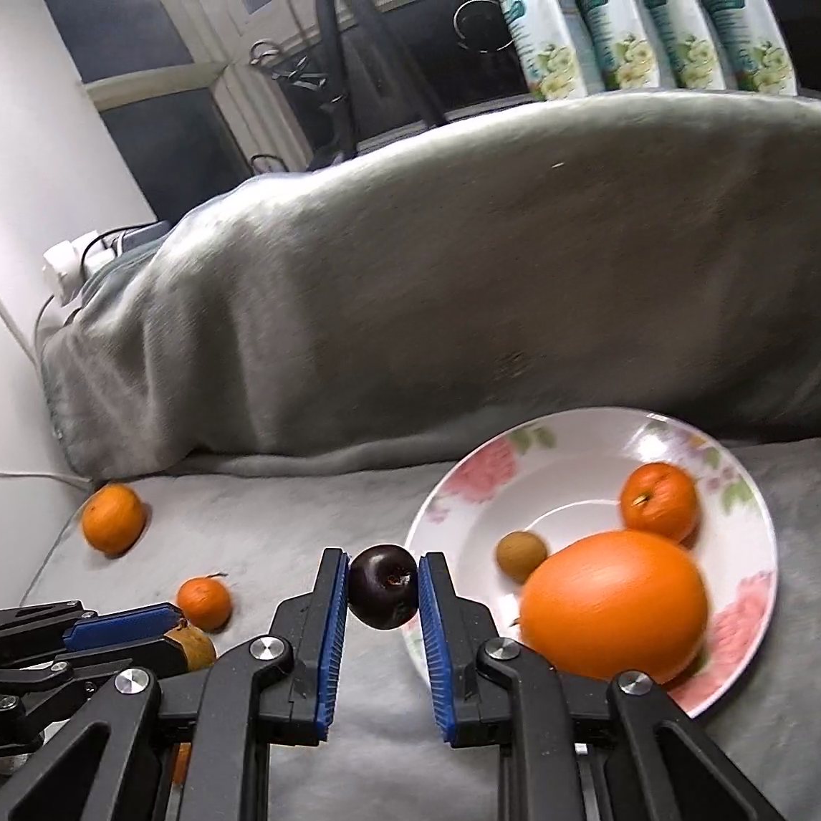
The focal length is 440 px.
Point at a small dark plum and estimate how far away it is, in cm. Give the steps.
Pixel: (384, 574)
Endpoints: (383, 544), (383, 629)
Span in the image = 629 - 544 = 85 px
Physical span: about 2.5 cm
Depth = focal length * physical span / span in the image = 440 * 2.5 / 85 = 12.9 cm
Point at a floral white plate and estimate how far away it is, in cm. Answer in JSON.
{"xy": [551, 476], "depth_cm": 22.9}
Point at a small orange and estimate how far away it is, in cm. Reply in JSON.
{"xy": [114, 519], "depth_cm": 36.0}
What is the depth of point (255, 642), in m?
0.081
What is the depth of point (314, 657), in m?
0.078
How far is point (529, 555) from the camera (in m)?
0.192
